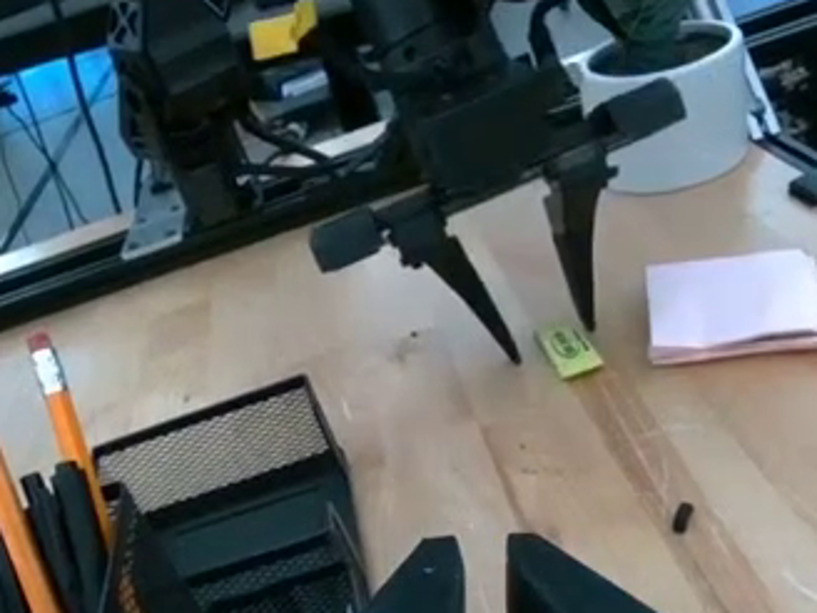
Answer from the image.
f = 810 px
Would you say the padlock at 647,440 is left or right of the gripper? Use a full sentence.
I'd need a view that shows the padlock, and this one doesn't.
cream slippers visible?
No
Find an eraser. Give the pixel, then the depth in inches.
566,350, 15.8in
